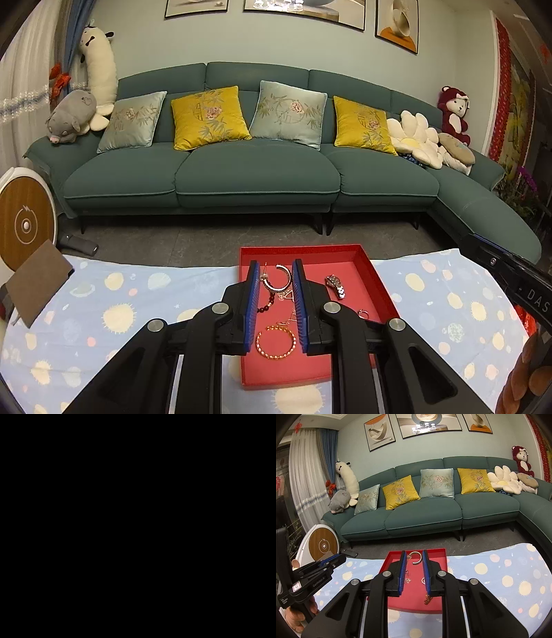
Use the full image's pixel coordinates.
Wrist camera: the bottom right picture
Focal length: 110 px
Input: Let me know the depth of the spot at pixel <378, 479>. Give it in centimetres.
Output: 146.1cm
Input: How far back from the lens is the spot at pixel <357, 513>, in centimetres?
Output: 136.5cm
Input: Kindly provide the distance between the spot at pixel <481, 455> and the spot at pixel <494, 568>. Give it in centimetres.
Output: 166.9cm
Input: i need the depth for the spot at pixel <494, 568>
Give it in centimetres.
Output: 27.9cm
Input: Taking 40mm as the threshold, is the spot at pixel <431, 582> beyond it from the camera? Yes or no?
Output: Yes
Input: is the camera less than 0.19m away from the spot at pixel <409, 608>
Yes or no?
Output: No
